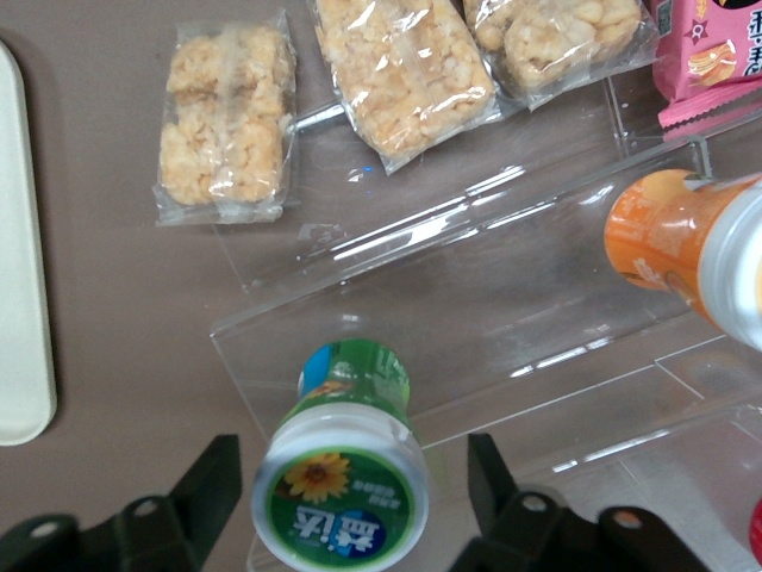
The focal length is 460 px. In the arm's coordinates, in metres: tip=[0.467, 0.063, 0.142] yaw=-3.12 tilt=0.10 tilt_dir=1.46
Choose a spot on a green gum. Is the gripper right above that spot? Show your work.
Green gum: pixel (343, 477)
Going straight down, the gripper lands at: (357, 444)
Offset right in the image ≈ -0.003 m
Offset up in the image ≈ 0.002 m
Image right, in the arm's axes = (cos(yaw), sin(yaw)) = (cos(-3.12), sin(-3.12)) = (-1.000, -0.022)
Image up, in the arm's axes = (-sin(yaw), cos(yaw)) = (0.022, -1.000)
Move = offset right × image right + offset up × image up = -0.003 × (-1.000, -0.022) + 0.002 × (0.022, -1.000) = (0.003, -0.002) m
Goal = tip + move = (0.467, 0.063) + (0.003, -0.002) = (0.470, 0.061) m
Distance to move = √(0.003² + (-0.002)²) = 0.004 m
Lined up (within 0.02 m)? 0.004 < 0.02, so yes
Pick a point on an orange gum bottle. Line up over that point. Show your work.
Orange gum bottle: pixel (691, 238)
Going straight down, the gripper lands at: (357, 444)
Offset right in the image ≈ 0.106 m
Offset up in the image ≈ 0.067 m
Image right, in the arm's axes = (cos(yaw), sin(yaw)) = (cos(-3.12), sin(-3.12)) = (-1.000, -0.022)
Image up, in the arm's axes = (-sin(yaw), cos(yaw)) = (0.022, -1.000)
Move = offset right × image right + offset up × image up = 0.106 × (-1.000, -0.022) + 0.067 × (0.022, -1.000) = (-0.105, -0.069) m
Goal = tip + move = (0.467, 0.063) + (-0.105, -0.069) = (0.362, -0.006) m
Distance to move = √((-0.105)² + (-0.069)²) = 0.126 m
Lined up before moving (within 0.02 m)? 0.126 ≥ 0.02, so no
